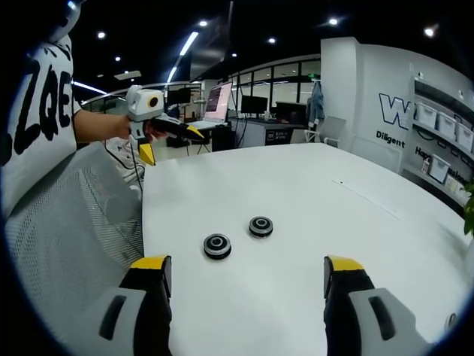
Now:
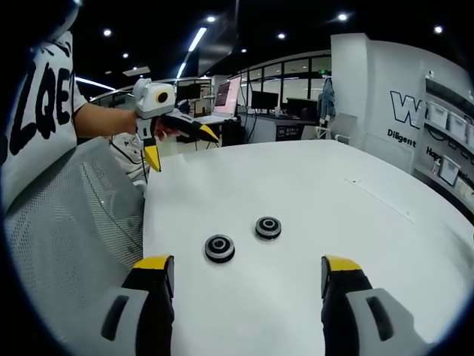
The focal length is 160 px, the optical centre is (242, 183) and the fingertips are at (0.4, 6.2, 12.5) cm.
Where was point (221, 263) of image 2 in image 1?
[219, 259]
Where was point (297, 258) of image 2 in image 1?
[290, 254]
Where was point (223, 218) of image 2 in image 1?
[218, 219]
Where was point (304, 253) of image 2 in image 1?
[298, 251]
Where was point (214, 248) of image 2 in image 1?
[212, 246]
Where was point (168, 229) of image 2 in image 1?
[166, 229]
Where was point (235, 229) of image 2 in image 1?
[230, 228]
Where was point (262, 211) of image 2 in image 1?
[255, 211]
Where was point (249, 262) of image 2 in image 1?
[244, 259]
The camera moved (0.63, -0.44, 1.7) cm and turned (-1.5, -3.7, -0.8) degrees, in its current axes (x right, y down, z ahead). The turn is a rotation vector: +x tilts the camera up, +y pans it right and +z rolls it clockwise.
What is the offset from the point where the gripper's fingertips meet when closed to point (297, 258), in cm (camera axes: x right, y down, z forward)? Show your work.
Match in image 1: (290, 254)
Lens distortion: too large to triangulate
Estimated depth ~ 21.0 cm
Right of the camera ~ 8.2 cm
Down from the camera ~ 11.1 cm
Offset = (right, down, depth) - fingertips = (8.2, 11.1, 21.0) - (0.4, 6.2, 12.5) = (7.8, 4.9, 8.5) cm
Would the fingertips close on that exact spot? no
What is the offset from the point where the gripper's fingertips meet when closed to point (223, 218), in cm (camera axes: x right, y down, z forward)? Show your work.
Match in image 1: (218, 219)
Lens distortion: small
With the camera's turn undone = (218, 219) rotated by (1.5, 3.7, 0.8) degrees = (228, 214)
Parallax in x = 228 - 223 = 5 px, too small to triangulate
Estimated depth ~ 29.0 cm
Right of the camera ~ -3.6 cm
Down from the camera ~ 6.5 cm
Offset = (right, down, depth) - fingertips = (-3.6, 6.5, 29.0) - (0.4, 6.2, 12.5) = (-4.0, 0.3, 16.5) cm
Would the fingertips close on that exact spot? no
